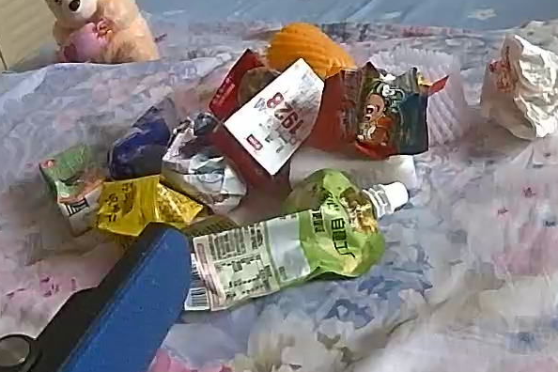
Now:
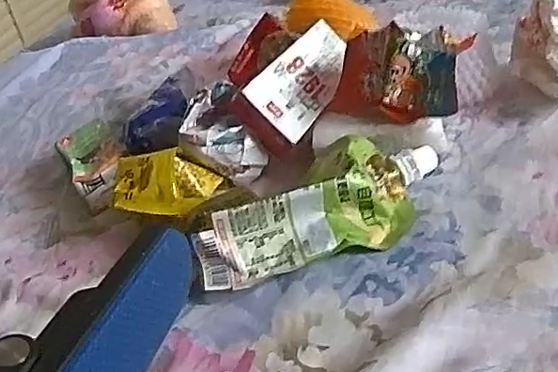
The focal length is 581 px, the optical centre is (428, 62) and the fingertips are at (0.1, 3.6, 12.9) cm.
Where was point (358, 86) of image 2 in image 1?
[334, 123]
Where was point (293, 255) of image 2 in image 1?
[269, 280]
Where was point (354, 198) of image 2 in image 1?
[328, 229]
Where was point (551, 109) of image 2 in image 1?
[518, 149]
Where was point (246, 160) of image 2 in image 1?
[226, 189]
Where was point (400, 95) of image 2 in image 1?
[374, 132]
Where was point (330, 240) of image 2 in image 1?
[304, 267]
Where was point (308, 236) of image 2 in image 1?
[283, 263]
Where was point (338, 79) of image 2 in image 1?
[315, 115]
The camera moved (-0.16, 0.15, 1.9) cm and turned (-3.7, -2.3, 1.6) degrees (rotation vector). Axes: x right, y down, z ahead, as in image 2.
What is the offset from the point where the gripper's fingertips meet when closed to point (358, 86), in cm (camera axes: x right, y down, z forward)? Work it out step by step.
Same point in image 1: (334, 123)
Lens distortion: small
Corrected for the turn = (334, 123) rotated by (3.7, 2.3, -1.6) degrees = (359, 87)
Shift in x = 359 − 358 = 1 px, too small to triangulate
Estimated depth ≈ 36.5 cm
Right of the camera = (x − centre x) × depth ÷ focal length = (358 − 428) × 36.5 ÷ 581 = -4.4 cm
Down from the camera = (y − centre y) × depth ÷ focal length = (86 − 62) × 36.5 ÷ 581 = 1.5 cm
From the fingertips = (right, down, depth) − fingertips = (-4.4, 1.5, 36.5) − (0.1, 3.6, 12.9) = (-4.5, -2.1, 23.6) cm
Between the fingers? no
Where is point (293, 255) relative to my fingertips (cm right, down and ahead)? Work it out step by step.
Same point in image 1: (269, 280)
Lens distortion: too large to triangulate
Estimated depth ≈ 28.8 cm
Right of the camera ≈ -7.1 cm
Down from the camera ≈ 10.1 cm
From the fingertips = (right, down, depth) − fingertips = (-7.1, 10.1, 28.8) − (0.1, 3.6, 12.9) = (-7.2, 6.5, 15.9) cm
Between the fingers? no
